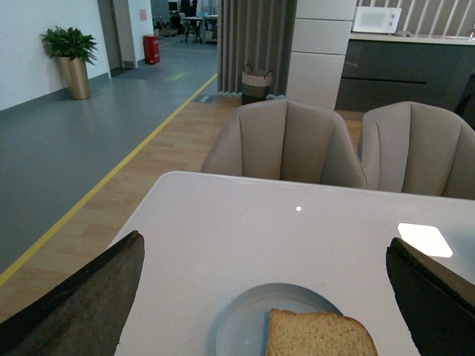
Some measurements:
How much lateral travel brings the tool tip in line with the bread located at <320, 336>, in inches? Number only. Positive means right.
+4
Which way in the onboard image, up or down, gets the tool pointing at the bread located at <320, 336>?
down
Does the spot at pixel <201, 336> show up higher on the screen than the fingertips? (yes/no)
No.
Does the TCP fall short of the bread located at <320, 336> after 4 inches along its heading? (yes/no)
Yes.
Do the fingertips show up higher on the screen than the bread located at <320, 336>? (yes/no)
Yes.
